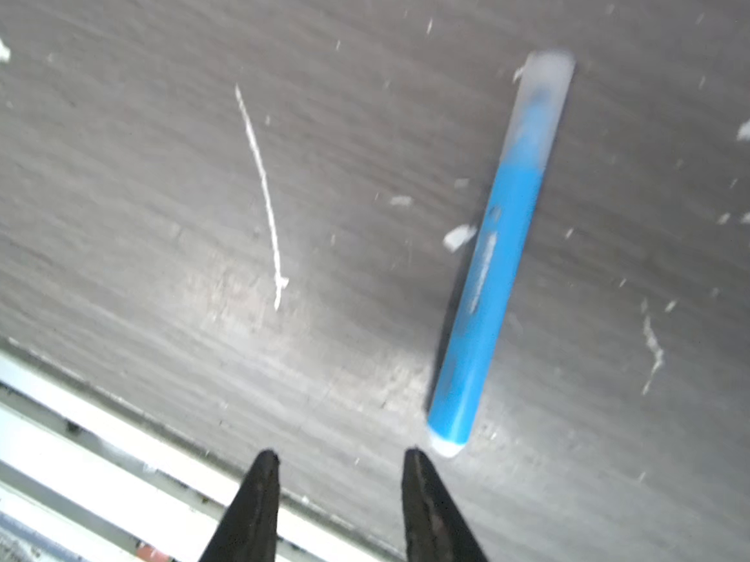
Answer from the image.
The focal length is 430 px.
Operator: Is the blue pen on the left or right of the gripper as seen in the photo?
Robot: right
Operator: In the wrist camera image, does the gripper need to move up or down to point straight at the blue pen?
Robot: up
